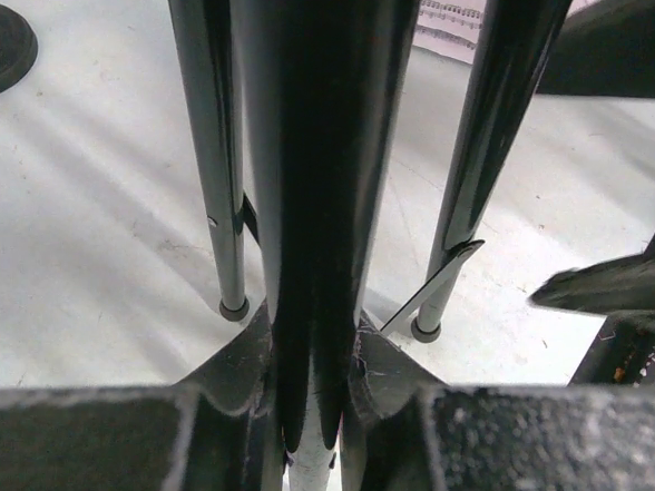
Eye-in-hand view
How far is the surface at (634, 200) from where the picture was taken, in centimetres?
38.5 centimetres
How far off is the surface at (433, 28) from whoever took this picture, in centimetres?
46.2 centimetres
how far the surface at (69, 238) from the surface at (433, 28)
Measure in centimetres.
37.4 centimetres
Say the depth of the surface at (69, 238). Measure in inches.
13.1 inches
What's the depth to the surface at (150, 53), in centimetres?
42.3 centimetres
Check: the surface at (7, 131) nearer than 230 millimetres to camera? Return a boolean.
False
